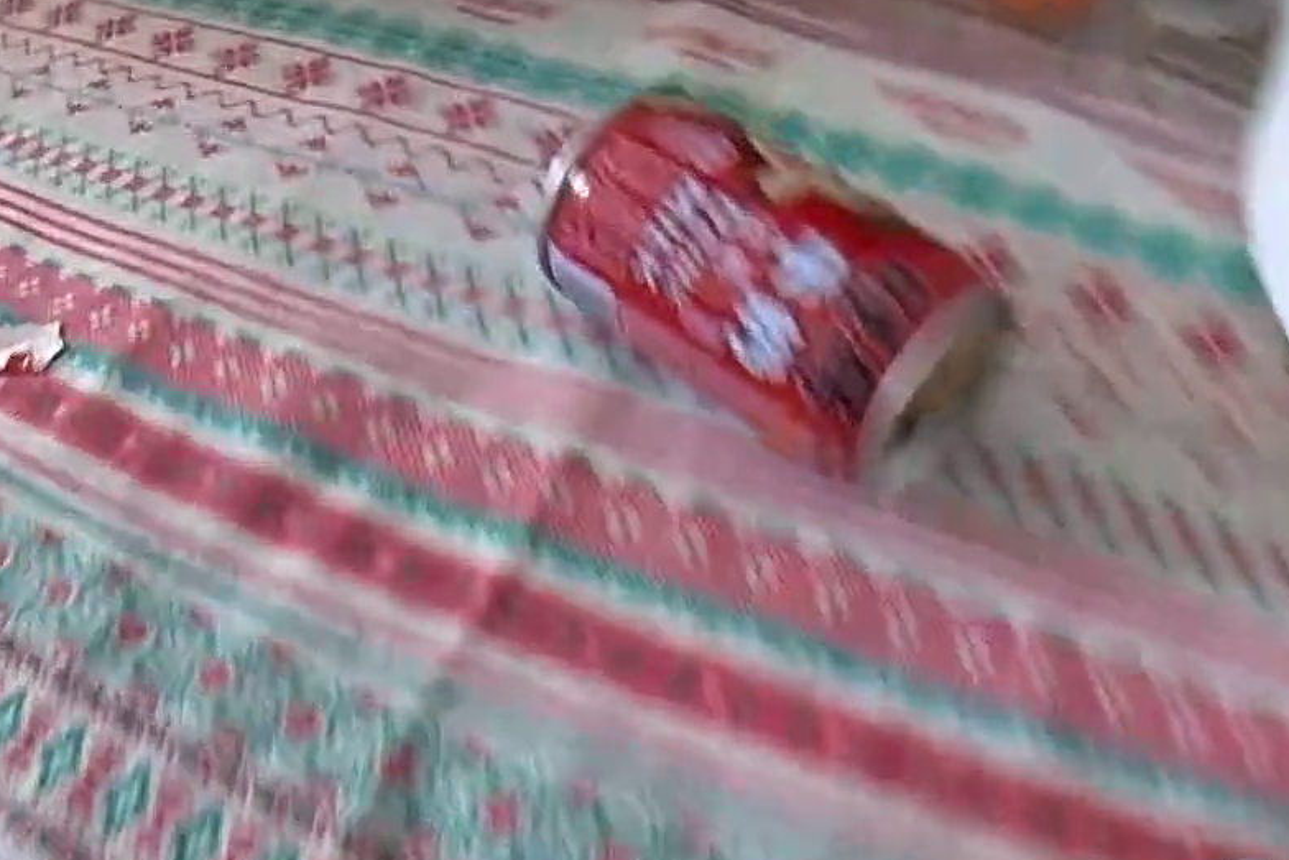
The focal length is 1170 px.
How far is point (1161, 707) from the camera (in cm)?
20.6
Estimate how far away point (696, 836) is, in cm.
18.9
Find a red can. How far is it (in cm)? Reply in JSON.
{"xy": [748, 272], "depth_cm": 19.9}
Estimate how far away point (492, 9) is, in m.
0.307
